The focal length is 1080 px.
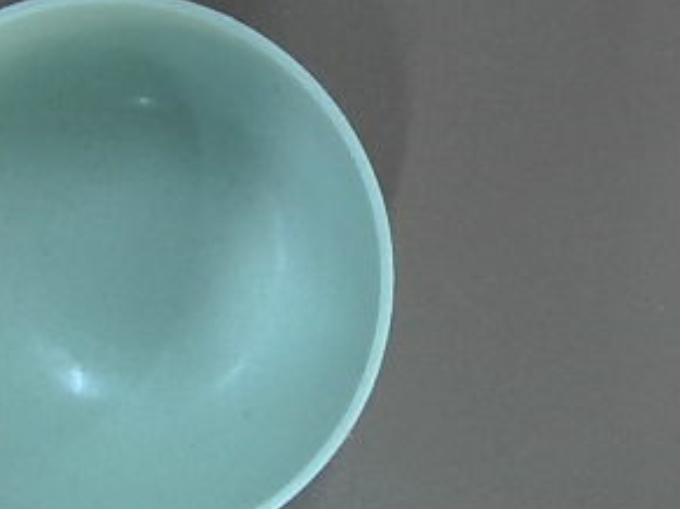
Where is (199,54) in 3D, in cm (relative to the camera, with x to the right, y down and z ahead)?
(-3.5, -5.1, 26.9)

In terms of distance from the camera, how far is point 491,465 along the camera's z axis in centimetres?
32.1

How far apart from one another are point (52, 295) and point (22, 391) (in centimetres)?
2.8

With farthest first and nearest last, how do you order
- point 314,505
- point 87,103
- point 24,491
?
point 314,505 → point 87,103 → point 24,491

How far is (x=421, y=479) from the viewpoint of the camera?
1.053 feet

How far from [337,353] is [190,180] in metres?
0.070

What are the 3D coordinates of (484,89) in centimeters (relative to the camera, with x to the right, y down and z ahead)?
(4.1, -4.7, 30.9)

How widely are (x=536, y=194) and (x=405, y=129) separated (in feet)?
0.137

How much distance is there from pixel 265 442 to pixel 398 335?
2.19 inches

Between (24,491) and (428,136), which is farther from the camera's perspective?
(428,136)

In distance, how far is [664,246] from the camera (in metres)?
0.316

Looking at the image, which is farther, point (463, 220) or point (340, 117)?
point (463, 220)

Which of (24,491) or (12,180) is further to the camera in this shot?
(12,180)

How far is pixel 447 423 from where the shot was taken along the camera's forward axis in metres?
0.319

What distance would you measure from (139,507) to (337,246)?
83 mm

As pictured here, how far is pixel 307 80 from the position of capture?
0.831ft

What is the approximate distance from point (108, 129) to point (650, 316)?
16.4cm

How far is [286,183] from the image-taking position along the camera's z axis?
0.296 metres

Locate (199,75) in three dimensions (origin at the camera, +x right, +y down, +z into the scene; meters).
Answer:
(-0.037, -0.047, 0.281)

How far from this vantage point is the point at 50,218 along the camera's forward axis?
309 millimetres

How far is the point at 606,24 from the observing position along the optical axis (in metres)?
0.308

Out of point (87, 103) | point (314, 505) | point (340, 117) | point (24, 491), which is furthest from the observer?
point (314, 505)

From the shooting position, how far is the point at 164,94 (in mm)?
296
